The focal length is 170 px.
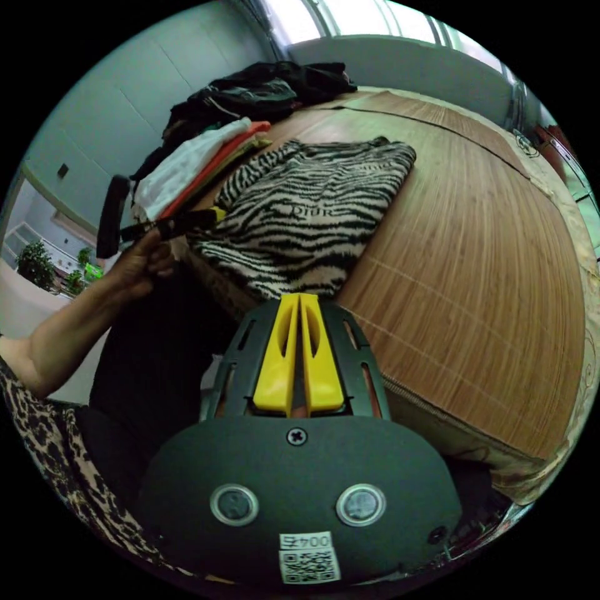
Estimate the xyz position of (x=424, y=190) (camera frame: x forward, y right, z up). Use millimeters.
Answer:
(220, 217, 202)

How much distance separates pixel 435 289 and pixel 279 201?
9.65 inches

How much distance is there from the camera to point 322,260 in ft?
0.64

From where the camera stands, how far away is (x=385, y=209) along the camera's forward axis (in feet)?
0.67

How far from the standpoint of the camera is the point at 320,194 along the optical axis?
22.9 cm

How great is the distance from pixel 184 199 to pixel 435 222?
570 millimetres

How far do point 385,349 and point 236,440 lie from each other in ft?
0.54

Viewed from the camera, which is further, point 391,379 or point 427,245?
point 427,245

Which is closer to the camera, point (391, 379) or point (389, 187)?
point (391, 379)

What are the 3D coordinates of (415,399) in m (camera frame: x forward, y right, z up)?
(0.141, 0.118, -0.097)

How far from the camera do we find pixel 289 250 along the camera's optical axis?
0.21 metres

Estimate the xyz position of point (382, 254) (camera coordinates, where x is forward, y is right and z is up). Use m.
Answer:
(0.203, 0.103, 0.066)

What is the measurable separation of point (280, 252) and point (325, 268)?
66 millimetres

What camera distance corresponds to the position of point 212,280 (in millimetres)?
291

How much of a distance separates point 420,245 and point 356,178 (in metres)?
0.14

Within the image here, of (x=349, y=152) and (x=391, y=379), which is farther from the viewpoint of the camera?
(x=349, y=152)

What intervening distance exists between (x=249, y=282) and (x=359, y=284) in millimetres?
134

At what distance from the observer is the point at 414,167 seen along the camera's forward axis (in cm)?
24.2

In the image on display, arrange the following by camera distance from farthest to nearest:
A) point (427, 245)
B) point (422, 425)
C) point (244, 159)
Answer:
point (244, 159), point (427, 245), point (422, 425)

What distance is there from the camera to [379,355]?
6.56 inches

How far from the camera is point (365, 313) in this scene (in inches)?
7.30

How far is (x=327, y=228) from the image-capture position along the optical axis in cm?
19.9

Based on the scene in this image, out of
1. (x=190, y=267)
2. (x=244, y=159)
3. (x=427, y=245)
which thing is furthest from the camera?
(x=244, y=159)
